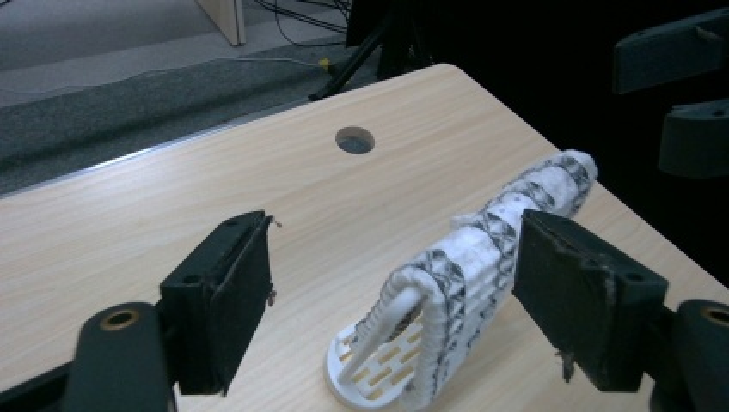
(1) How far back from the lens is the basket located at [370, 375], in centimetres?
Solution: 29.2 centimetres
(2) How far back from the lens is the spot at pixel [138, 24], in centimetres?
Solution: 157.4 centimetres
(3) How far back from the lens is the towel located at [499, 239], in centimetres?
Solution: 16.0 centimetres
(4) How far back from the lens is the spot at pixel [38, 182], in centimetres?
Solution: 106.0 centimetres
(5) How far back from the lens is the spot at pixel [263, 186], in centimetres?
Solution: 40.0 centimetres
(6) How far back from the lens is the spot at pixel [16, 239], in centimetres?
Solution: 32.3 centimetres
